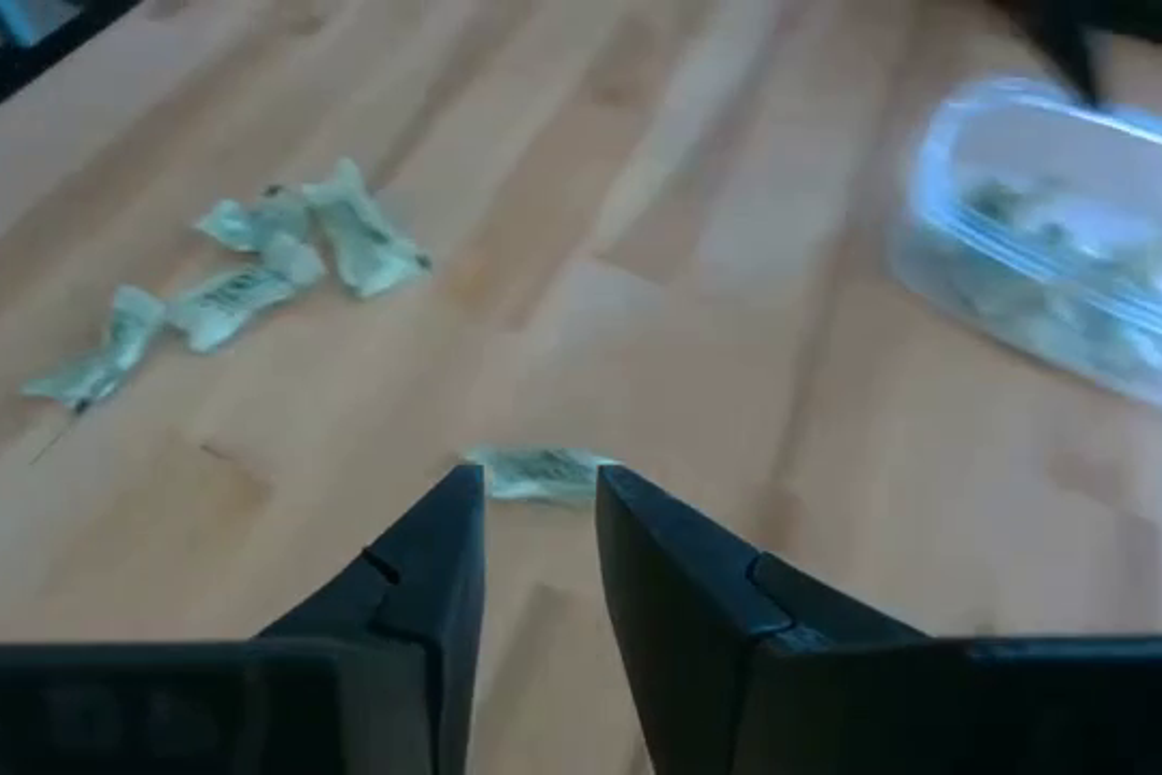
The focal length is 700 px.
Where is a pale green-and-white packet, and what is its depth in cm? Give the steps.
Pixel: (84, 379)
Edge pixels: (58, 400), (156, 297)
Size in pixels = √((156 - 58)² + (400 - 297)²) = 142 px
Physical size ≈ 4.8 cm
Depth = focal length × physical size / size in pixels = 700 × 4.8 / 142 = 23.7 cm
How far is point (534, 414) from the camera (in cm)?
24.2
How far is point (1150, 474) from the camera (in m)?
0.237
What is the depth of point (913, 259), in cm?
26.5
